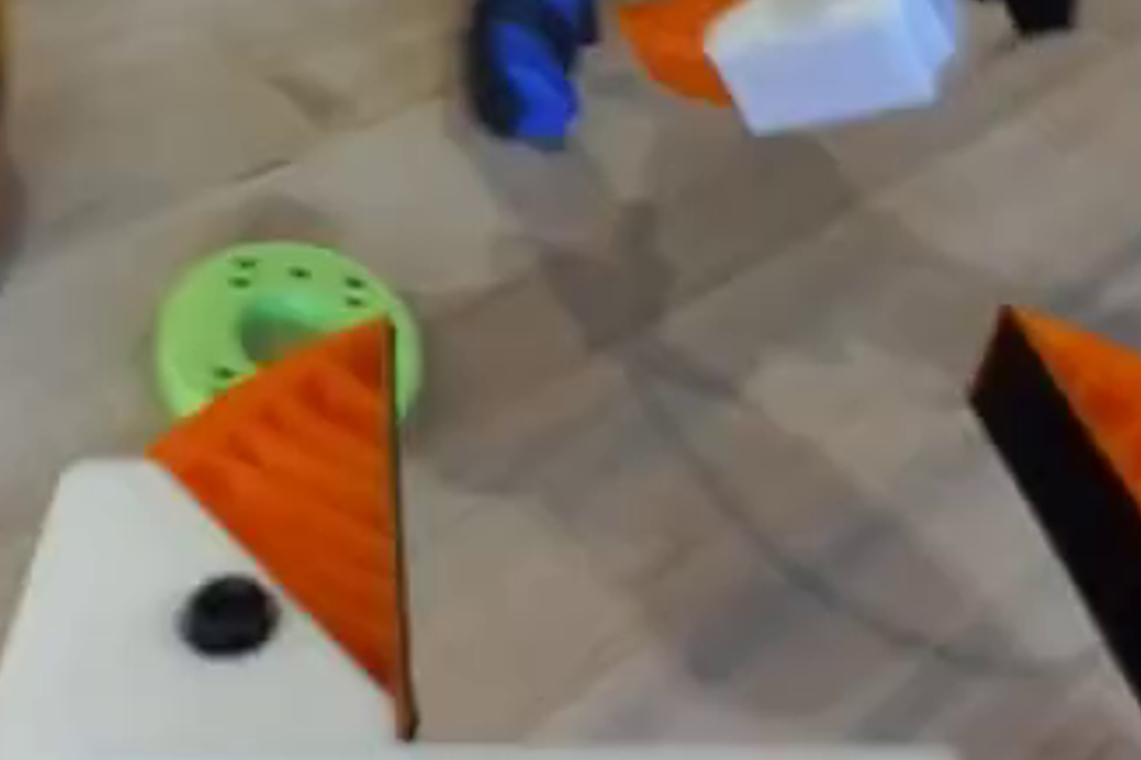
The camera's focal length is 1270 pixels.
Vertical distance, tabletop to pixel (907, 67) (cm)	16.8
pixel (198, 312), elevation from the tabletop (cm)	2.0
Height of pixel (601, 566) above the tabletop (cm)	0.0
